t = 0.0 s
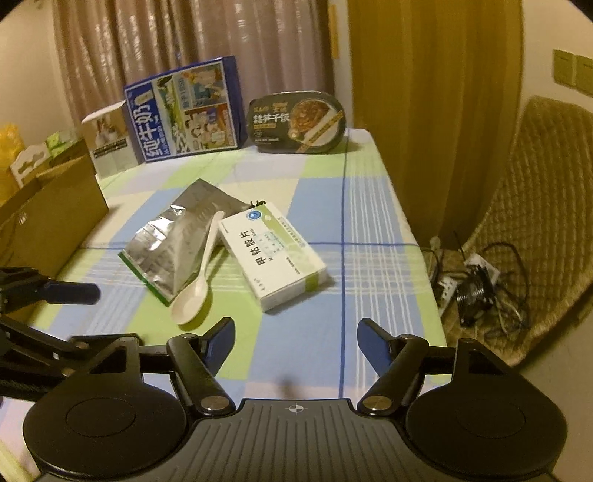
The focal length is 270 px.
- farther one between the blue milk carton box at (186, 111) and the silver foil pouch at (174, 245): the blue milk carton box
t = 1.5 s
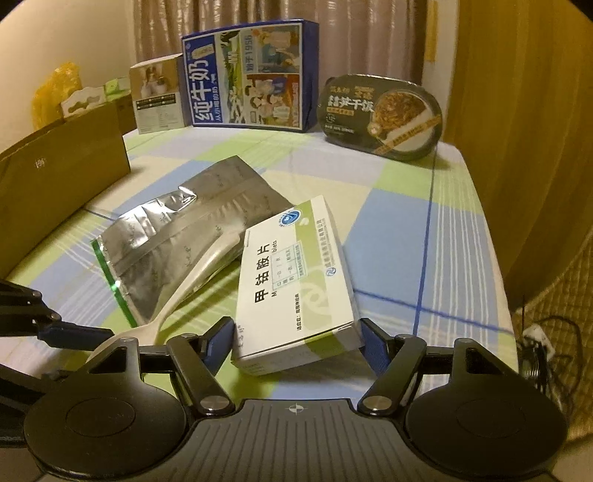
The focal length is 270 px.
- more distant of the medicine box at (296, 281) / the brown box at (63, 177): the brown box
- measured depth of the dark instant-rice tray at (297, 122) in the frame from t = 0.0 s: 510 millimetres
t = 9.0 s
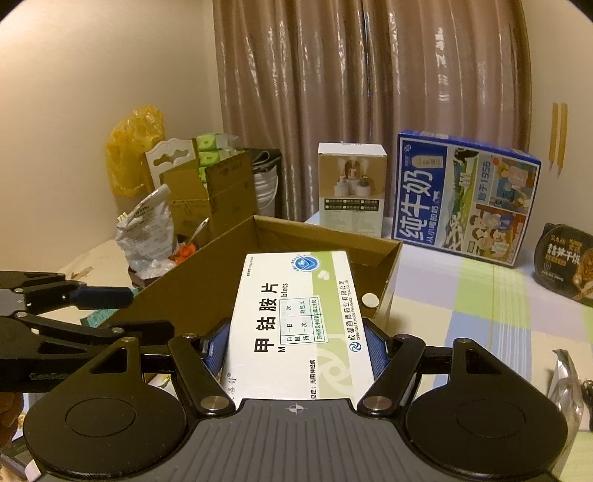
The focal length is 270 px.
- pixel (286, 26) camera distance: 1155 millimetres
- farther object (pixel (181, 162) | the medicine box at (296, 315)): pixel (181, 162)
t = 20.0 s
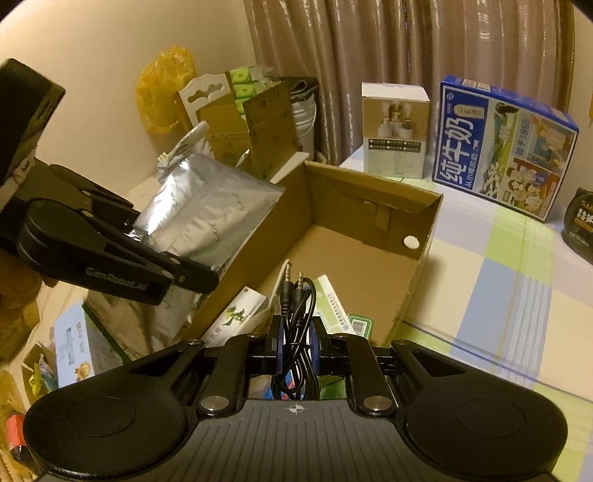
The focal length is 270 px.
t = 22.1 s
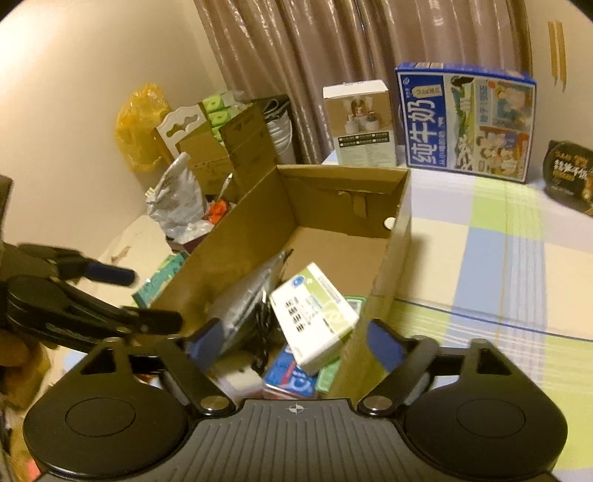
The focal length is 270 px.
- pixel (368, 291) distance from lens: 366 millimetres
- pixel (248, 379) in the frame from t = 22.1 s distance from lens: 277 millimetres
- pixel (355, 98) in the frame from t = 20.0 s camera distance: 1309 millimetres
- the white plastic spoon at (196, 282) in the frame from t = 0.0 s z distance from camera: 292 millimetres
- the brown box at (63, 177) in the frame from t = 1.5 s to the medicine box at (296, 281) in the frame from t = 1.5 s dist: 366 millimetres
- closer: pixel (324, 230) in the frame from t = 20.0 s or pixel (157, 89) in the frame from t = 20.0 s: pixel (324, 230) in the frame from t = 20.0 s
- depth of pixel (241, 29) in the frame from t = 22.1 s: 1241 millimetres
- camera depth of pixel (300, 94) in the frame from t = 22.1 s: 1379 millimetres
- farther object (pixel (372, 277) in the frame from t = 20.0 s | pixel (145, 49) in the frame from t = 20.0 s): pixel (145, 49) in the frame from t = 20.0 s
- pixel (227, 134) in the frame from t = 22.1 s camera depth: 1028 millimetres
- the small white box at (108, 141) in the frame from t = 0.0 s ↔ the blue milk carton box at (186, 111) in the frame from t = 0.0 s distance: 241 millimetres
